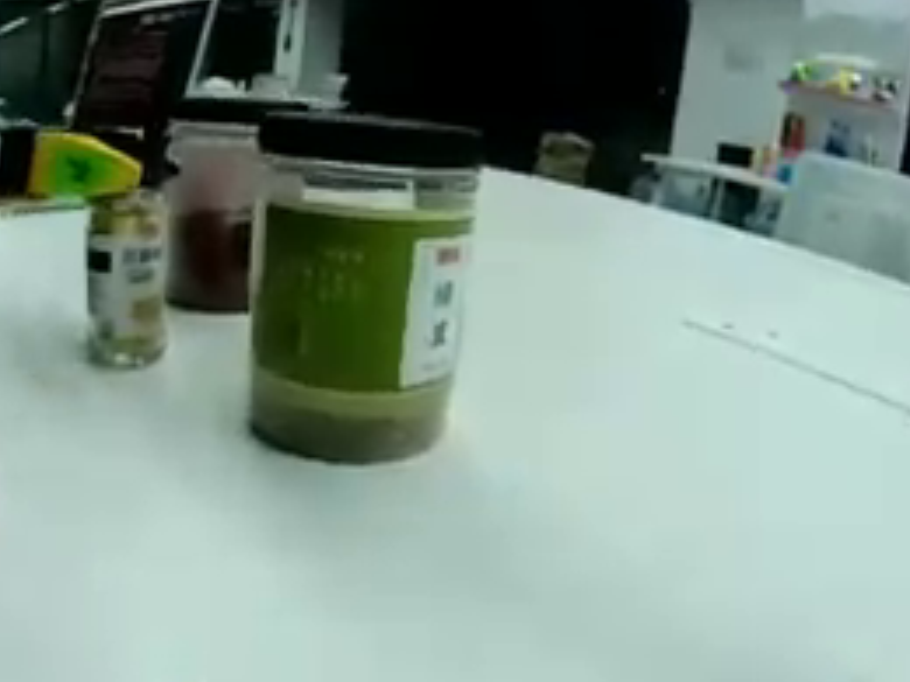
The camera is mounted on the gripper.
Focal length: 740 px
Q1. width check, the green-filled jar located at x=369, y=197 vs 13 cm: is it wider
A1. nope

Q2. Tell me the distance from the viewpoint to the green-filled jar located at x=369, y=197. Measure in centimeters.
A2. It's about 23.2 cm away.

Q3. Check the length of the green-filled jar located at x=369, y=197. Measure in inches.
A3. Around 4.7 in, longest side.

